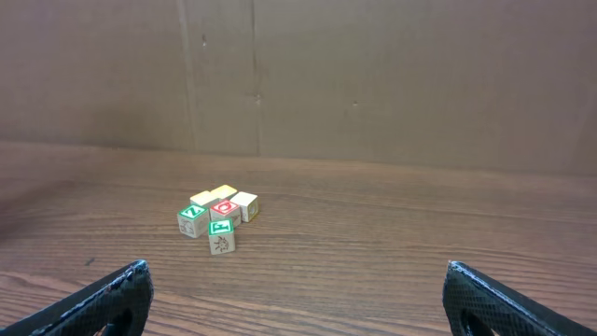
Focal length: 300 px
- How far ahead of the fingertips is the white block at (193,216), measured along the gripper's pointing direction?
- 260 millimetres
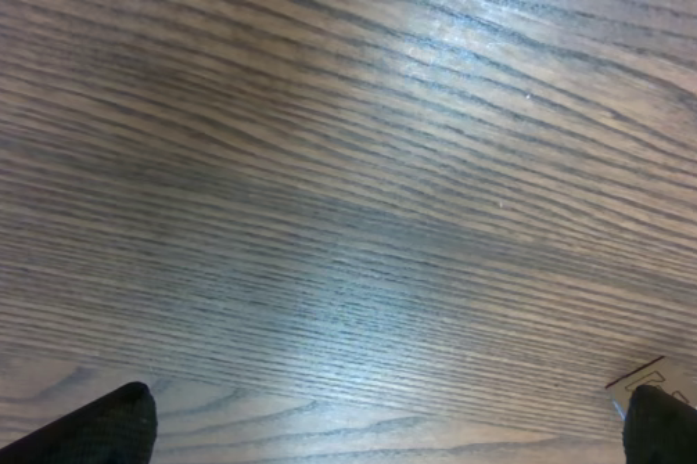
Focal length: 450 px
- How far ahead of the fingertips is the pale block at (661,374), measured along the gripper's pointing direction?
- 82 millimetres
